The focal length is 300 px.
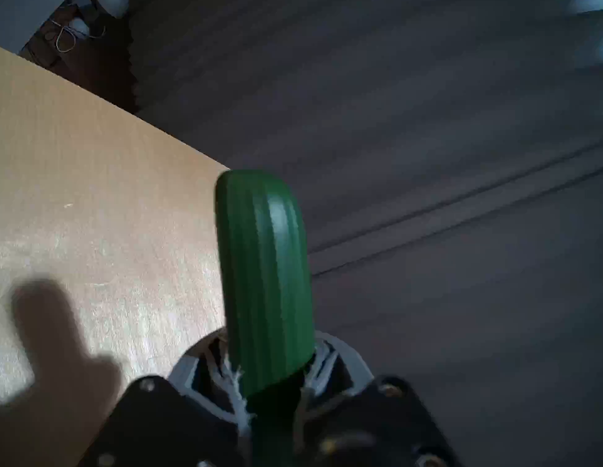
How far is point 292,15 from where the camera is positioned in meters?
1.16

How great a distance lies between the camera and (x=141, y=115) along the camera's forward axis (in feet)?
4.42

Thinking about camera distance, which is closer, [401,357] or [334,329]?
[401,357]

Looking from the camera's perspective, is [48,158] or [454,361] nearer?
[48,158]

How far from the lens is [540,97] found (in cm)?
86.9

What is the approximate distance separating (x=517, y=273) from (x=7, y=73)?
1.13 m

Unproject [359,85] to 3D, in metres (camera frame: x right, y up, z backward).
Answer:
(0.209, 0.523, -1.049)

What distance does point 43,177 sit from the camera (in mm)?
143

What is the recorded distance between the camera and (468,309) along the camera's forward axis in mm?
904

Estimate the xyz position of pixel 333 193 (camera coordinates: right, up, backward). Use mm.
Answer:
(112, 139, -1047)

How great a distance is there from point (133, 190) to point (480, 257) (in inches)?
38.35

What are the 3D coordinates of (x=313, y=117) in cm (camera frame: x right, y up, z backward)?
(4.7, 42.2, -108.8)

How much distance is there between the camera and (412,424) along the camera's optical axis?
0.07 metres

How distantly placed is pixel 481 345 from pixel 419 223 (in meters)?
0.42

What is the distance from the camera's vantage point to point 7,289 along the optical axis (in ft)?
0.35

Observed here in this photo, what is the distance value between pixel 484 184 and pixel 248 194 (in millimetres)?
1005

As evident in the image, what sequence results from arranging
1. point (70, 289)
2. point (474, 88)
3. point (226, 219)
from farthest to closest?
point (474, 88) → point (70, 289) → point (226, 219)

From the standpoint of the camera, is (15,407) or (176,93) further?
(176,93)

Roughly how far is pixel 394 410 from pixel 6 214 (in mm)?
179

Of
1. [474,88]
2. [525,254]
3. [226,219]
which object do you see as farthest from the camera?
[474,88]

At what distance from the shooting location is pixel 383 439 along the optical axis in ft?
0.20

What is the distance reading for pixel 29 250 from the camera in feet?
0.41

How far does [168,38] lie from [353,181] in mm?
1191
